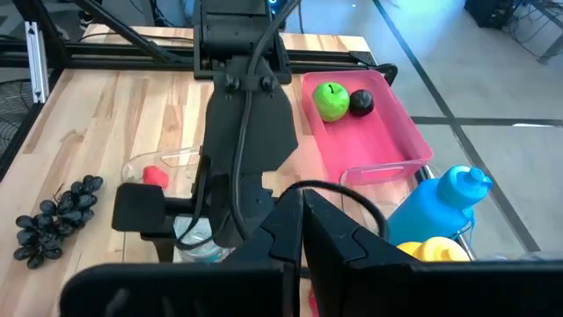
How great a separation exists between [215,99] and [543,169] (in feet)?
7.720

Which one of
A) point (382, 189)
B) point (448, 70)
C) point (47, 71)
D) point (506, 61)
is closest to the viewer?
point (382, 189)

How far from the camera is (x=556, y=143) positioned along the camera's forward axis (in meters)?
1.956

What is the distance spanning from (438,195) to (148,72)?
63.5 centimetres

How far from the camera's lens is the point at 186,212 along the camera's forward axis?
266 mm

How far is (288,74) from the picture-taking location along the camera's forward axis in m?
0.238

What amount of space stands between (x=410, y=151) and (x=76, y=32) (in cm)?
85.4

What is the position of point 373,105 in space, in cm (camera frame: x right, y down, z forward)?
(19.9, -11.1, 61.2)

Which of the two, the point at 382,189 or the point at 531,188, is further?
the point at 531,188

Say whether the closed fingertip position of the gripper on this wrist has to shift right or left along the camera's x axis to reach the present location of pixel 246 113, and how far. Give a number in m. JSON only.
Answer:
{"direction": "left", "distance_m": 0.032}

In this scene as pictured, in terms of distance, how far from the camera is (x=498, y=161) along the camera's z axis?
5.876 ft

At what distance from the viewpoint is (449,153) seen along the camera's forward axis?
1782 millimetres

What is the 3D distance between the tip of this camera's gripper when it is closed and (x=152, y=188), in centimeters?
19.3

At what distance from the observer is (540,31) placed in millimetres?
2769

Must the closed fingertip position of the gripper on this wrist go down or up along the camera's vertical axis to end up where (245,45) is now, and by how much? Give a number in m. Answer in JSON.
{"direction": "up", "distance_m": 0.113}

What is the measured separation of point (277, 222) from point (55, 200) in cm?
51.4

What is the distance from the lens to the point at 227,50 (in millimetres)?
242

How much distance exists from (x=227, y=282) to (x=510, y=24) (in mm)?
4133

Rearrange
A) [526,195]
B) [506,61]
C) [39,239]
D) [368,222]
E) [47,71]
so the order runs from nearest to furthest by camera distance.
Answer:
[39,239], [368,222], [47,71], [526,195], [506,61]

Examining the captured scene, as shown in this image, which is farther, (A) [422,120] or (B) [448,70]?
(B) [448,70]

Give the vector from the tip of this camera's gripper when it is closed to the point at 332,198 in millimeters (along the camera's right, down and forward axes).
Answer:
(81, 55, 401)

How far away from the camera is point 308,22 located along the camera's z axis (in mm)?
2628

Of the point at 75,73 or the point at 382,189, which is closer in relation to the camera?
the point at 382,189

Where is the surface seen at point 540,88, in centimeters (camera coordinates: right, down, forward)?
(218.7, -57.5, 237.5)

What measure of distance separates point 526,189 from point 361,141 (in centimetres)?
169.4

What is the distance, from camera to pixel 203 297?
34mm

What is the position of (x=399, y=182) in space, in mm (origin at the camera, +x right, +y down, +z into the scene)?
(229, 49, 548)
